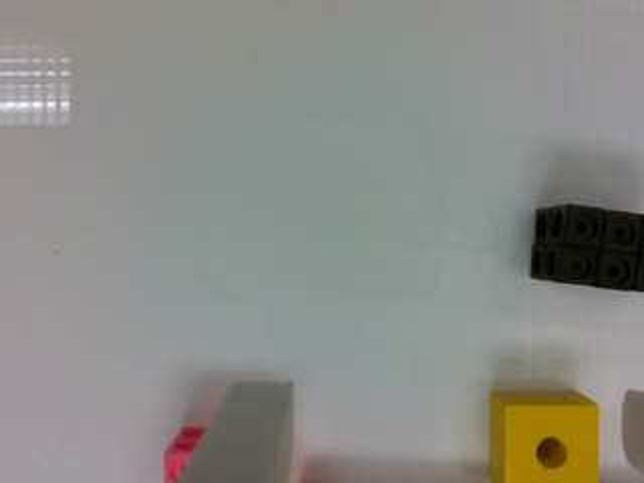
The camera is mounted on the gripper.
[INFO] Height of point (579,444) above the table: 0.026 m
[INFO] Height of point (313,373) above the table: 0.000 m
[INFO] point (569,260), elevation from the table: 0.031 m
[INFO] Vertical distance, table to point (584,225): 0.031 m
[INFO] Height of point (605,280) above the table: 0.030 m
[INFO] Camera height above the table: 0.344 m
